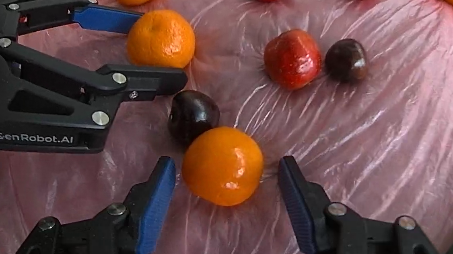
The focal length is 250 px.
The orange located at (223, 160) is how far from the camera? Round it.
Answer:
4 in.
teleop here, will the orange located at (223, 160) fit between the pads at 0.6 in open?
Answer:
No.
